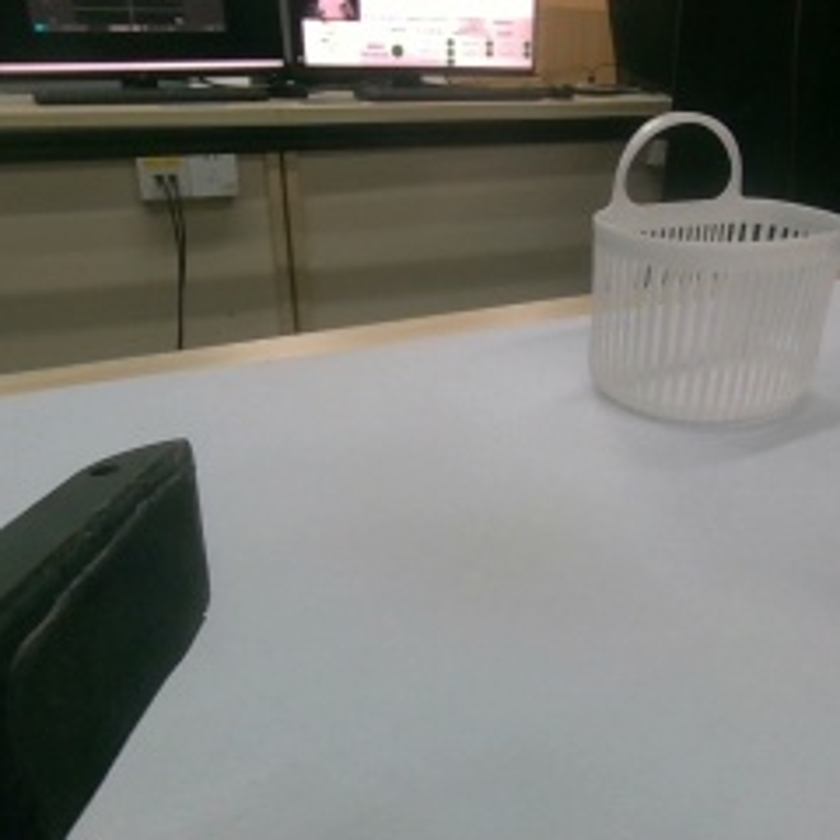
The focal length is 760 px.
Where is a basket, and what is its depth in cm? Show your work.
Pixel: (712, 306)
Endpoints: (593, 244), (828, 303)
Size in the image = √((828 − 593)² + (303 − 244)²) = 242 px
Actual size ≈ 12.0 cm
Depth = focal length × actual size ÷ size in the image = 760 × 12.0 ÷ 242 = 37.7 cm
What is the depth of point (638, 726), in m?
0.218
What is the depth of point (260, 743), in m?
0.211
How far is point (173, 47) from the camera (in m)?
1.592
